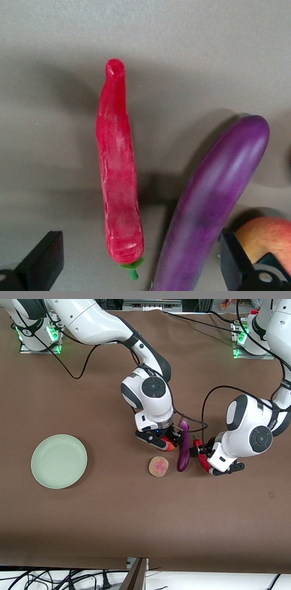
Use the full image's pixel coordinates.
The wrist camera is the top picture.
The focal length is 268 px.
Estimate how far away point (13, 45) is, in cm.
16.0
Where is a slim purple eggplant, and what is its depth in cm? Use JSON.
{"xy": [212, 210], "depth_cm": 18.9}
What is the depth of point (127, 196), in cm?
19.5
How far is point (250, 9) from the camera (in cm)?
18.0
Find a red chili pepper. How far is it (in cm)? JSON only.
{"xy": [120, 176], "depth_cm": 18.7}
